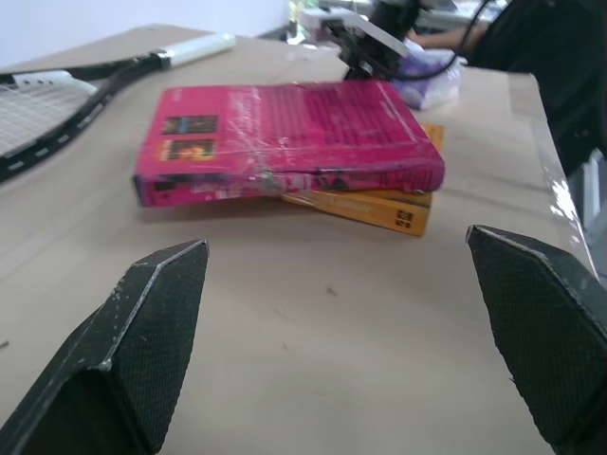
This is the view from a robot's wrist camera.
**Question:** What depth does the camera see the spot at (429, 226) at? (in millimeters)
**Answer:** It's 294 millimetres away.

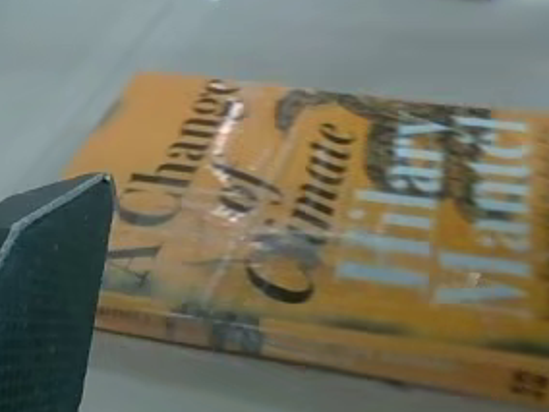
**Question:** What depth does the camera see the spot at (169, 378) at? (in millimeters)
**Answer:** It's 291 millimetres away.

